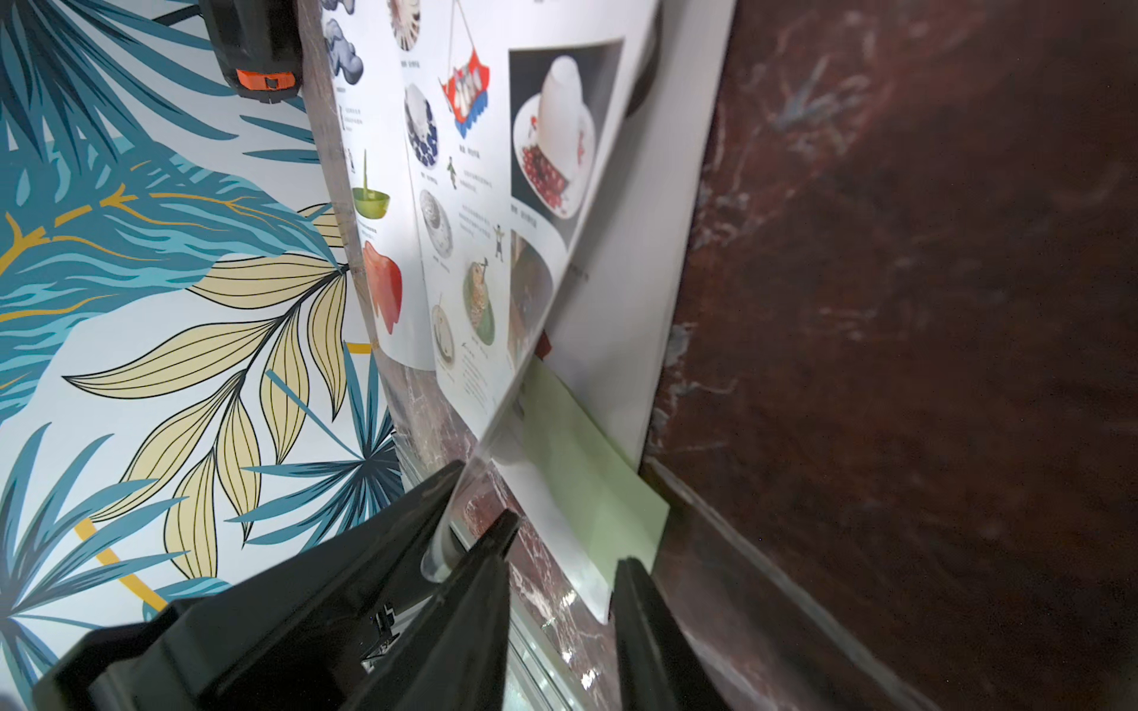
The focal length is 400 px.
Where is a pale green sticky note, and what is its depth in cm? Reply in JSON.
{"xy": [614, 509], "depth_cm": 12.3}
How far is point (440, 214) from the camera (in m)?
0.189
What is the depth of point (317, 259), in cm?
61.7
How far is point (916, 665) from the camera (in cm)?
6.3
